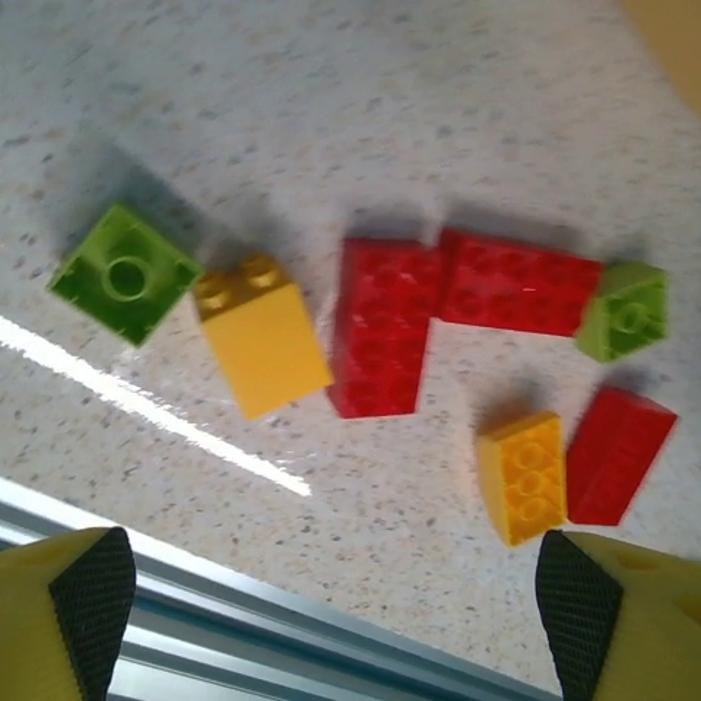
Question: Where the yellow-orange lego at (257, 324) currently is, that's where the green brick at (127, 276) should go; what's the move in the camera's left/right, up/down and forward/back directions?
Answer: 3.8 centimeters right, 1.4 centimeters down and 0.5 centimeters forward.

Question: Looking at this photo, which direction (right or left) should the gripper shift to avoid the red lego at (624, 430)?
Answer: Left.

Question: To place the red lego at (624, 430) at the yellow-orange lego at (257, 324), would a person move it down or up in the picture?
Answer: Up.

